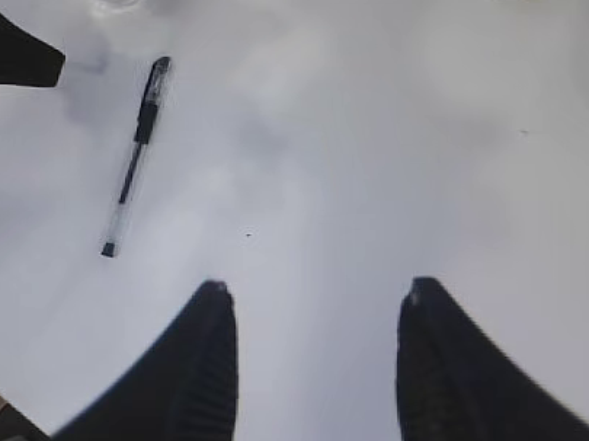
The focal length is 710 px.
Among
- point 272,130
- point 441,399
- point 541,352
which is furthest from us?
point 272,130

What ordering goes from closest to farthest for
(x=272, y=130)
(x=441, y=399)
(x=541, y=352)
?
(x=441, y=399), (x=541, y=352), (x=272, y=130)

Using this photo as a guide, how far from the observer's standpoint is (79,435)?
78 millimetres

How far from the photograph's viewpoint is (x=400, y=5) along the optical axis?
0.525 m

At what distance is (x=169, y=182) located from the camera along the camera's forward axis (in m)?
0.511

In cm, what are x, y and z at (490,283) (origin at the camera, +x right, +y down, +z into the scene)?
(12.9, 4.1, 47.2)

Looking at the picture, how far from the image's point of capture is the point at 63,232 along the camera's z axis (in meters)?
0.510

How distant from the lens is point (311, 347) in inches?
18.69

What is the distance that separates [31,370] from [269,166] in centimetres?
20.6

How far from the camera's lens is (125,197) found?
20.04 inches

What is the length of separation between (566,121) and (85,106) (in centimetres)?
34.9

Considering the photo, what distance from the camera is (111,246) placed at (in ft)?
1.635

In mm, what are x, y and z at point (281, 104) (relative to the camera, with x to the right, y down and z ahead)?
(-10, -85, 516)

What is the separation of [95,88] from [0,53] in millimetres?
142

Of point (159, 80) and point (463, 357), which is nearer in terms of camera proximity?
point (463, 357)

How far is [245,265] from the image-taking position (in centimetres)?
49.2

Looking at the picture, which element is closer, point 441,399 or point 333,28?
point 441,399

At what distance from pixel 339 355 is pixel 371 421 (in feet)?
0.143

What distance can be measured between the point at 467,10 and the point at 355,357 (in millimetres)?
265

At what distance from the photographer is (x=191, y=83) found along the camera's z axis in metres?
0.527

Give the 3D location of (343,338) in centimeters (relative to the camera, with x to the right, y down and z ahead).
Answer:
(3.2, 7.6, 47.4)

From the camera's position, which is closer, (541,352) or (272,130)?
(541,352)

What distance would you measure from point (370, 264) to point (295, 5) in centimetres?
20.7
